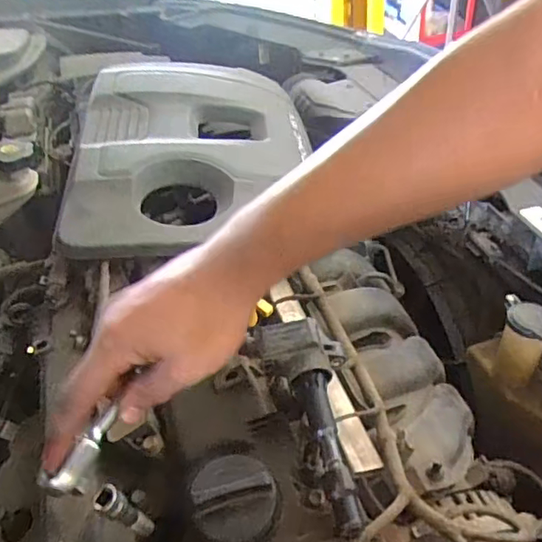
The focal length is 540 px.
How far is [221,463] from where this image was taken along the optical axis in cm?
40.6

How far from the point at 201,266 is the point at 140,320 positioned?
0.047m

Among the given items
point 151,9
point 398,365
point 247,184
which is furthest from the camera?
point 151,9

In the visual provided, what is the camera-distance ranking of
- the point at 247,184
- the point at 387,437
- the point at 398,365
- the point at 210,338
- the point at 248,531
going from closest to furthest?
the point at 210,338
the point at 248,531
the point at 387,437
the point at 398,365
the point at 247,184

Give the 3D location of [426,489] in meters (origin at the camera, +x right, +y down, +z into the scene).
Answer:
(0.126, 0.177, 0.441)

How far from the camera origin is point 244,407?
22.42 inches

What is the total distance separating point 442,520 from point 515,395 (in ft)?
0.783

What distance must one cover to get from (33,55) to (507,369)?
3.007 feet

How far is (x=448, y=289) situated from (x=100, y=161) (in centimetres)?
45.7

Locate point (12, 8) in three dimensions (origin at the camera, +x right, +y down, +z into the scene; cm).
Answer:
(-51.1, -52.0, 107.8)

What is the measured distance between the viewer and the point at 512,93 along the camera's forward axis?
11.80 inches

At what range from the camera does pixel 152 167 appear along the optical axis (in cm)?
63.2

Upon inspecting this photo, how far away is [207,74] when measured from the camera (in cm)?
83.4

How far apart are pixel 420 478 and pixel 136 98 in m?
0.616

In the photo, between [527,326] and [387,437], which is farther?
[527,326]

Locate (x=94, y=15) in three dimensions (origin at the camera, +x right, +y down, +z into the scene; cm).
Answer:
(-35.8, -52.1, 110.7)

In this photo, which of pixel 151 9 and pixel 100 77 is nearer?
pixel 100 77

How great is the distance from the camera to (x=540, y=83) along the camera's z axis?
29.3 cm

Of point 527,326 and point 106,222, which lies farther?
point 106,222

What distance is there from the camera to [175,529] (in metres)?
0.450

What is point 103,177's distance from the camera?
0.624m

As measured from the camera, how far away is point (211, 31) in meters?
1.114

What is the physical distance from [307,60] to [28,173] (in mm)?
576
